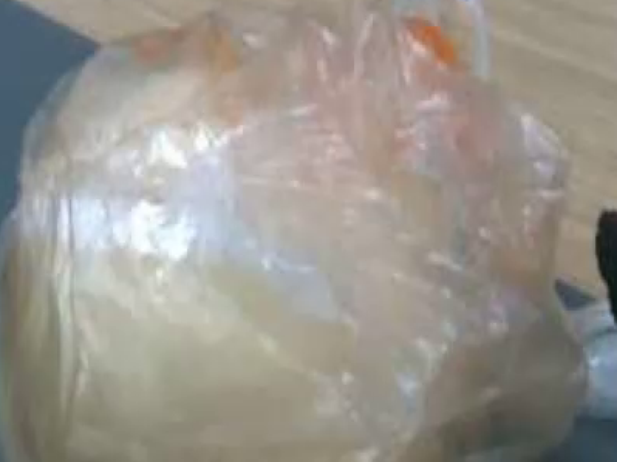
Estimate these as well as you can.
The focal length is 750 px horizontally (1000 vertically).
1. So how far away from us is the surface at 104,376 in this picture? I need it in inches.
3.8 inches.
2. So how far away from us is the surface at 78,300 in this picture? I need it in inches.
3.9 inches.
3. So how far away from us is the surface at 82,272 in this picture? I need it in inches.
3.9 inches.
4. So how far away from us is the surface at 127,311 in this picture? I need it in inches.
3.8 inches.
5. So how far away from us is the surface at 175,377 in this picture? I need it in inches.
3.7 inches.
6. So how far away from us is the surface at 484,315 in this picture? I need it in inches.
4.2 inches.
